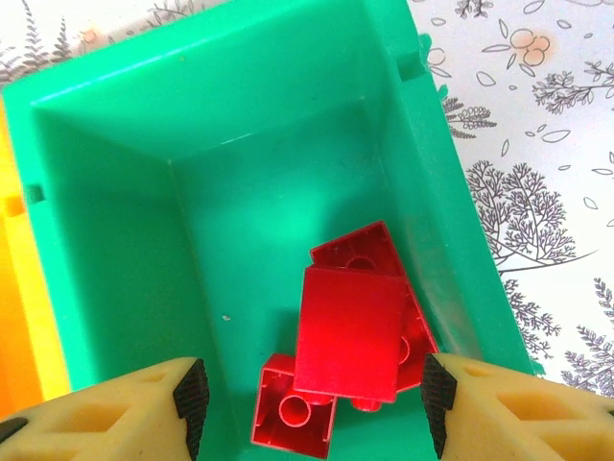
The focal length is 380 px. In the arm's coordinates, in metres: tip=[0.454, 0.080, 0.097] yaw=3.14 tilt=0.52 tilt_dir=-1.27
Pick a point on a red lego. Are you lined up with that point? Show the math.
Red lego: pixel (293, 422)
Where the gripper would land: (326, 350)
Error right in the image ≈ -0.019 m
Error up in the image ≈ -0.037 m
Image right, in the arm's axes = (cos(yaw), sin(yaw)) = (cos(3.14), sin(3.14)) = (-1.000, 0.002)
Image up, in the arm's axes = (-sin(yaw), cos(yaw)) = (-0.002, -1.000)
Move = error right × image right + error up × image up = -0.019 × (-1.000, 0.002) + (-0.037) × (-0.002, -1.000) = (0.019, 0.037) m
Target = tip + move = (0.454, 0.080) + (0.019, 0.037) = (0.473, 0.117) m
Length of the move = √(0.019² + 0.037²) = 0.042 m
Lined up (within 0.02 m)? 0.042 ≥ 0.02, so no
